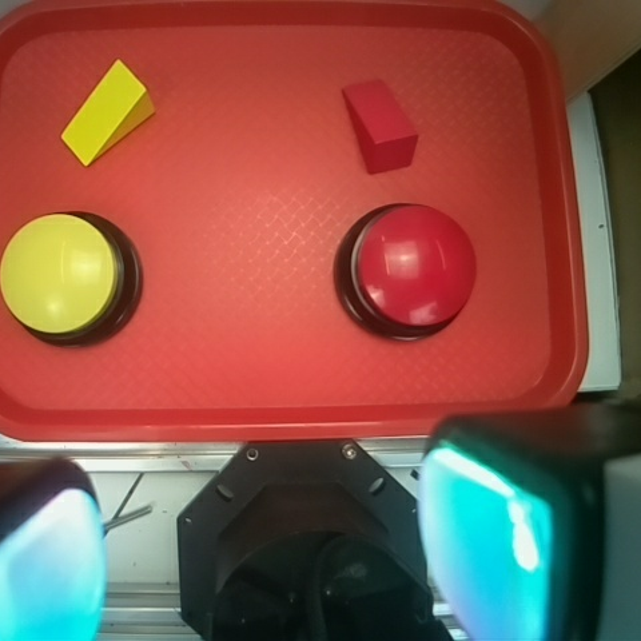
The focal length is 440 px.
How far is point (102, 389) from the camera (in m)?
0.288
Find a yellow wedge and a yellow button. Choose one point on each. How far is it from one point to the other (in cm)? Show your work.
Yellow wedge: at (106, 112), depth: about 28.4 cm
Yellow button: at (63, 275), depth: about 26.0 cm
Offset in the image plane: about 11.2 cm
Depth offset = 28.4 - 26.0 = 2.4 cm
Total distance = sqrt(offset in the image plane^2 + depth offset^2) = sqrt(11.2^2 + 2.4^2) = 11.5 cm
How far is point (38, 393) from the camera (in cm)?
28.8
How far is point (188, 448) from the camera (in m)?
0.285
